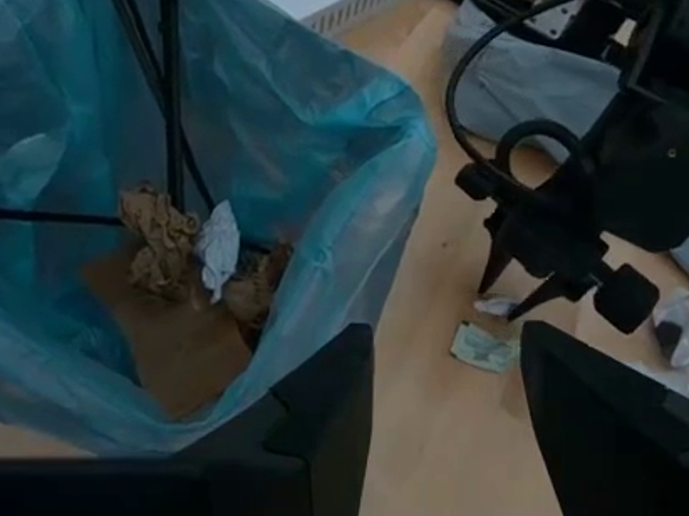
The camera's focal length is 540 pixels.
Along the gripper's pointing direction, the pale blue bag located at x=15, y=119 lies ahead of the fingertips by 16cm.
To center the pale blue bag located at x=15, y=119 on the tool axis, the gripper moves 19cm left and 3cm up.
